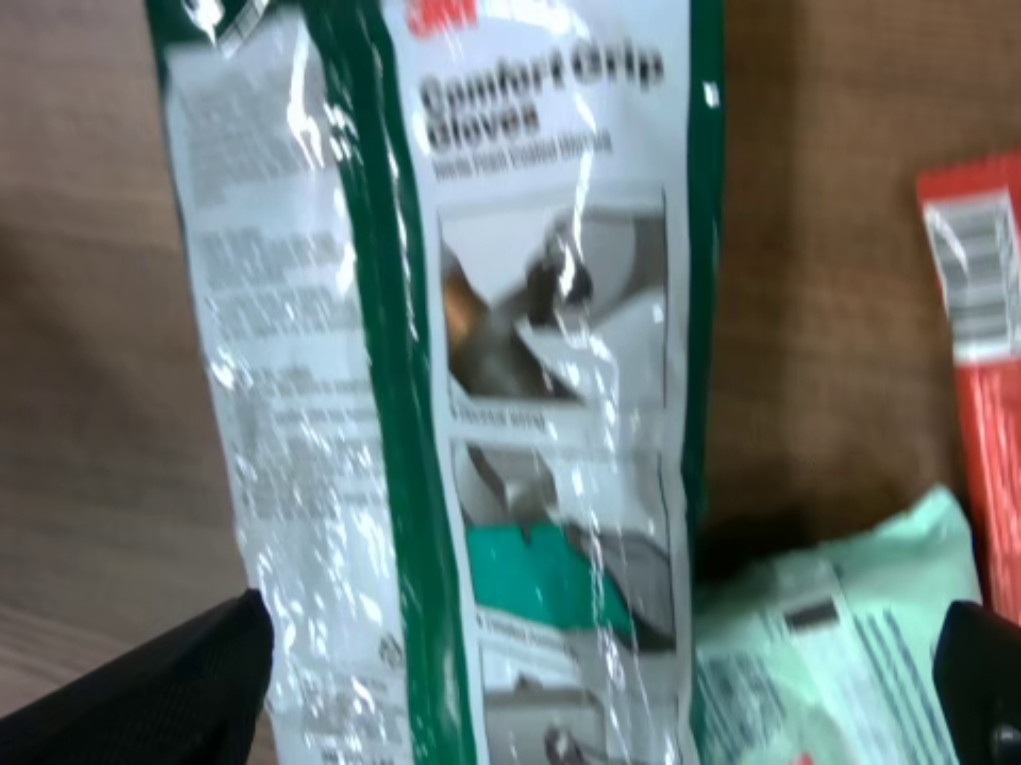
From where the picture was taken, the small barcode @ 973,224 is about 0.14 meters away.
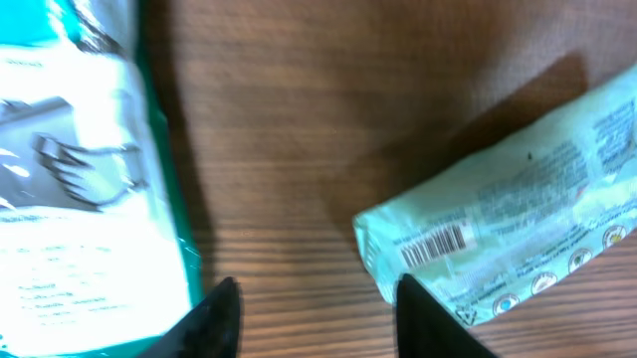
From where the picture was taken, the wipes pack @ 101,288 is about 0.11 meters away.
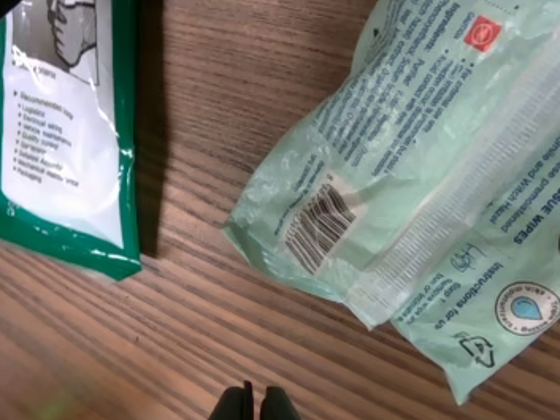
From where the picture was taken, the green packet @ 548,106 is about 0.10 meters away.
